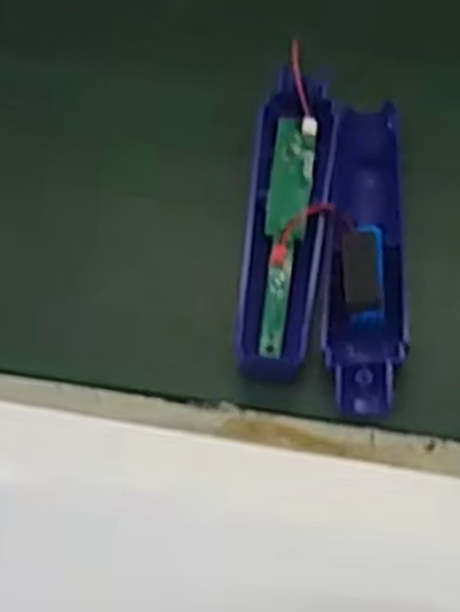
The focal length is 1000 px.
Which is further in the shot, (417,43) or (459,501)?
(417,43)

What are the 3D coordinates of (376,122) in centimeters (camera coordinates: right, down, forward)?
(7.4, -9.2, 50.7)

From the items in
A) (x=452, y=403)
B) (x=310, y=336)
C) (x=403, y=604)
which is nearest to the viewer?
(x=403, y=604)

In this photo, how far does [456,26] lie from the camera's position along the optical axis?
1.825ft

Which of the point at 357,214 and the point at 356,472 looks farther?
the point at 357,214

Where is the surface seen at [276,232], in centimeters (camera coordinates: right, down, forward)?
(2.3, -3.5, 49.0)

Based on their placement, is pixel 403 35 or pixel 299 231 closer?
pixel 299 231

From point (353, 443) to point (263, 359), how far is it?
0.057 metres

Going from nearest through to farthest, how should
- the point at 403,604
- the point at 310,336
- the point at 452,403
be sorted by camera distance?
the point at 403,604 < the point at 310,336 < the point at 452,403

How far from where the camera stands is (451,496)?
1.391ft

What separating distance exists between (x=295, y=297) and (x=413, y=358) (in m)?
0.098

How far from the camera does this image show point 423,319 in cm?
53.9

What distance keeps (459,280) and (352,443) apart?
0.145 m

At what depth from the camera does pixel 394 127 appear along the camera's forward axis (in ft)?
1.647

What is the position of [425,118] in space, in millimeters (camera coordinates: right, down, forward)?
(106, -101, 544)

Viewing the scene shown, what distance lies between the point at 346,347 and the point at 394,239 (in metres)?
0.063

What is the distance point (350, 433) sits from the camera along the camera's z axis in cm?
44.1

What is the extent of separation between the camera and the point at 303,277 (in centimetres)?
47.9

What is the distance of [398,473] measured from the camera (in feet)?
1.409

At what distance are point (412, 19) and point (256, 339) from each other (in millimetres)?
220

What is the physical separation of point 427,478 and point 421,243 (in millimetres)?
160

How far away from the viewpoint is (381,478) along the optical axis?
429 mm

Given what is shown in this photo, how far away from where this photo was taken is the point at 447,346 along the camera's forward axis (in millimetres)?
538
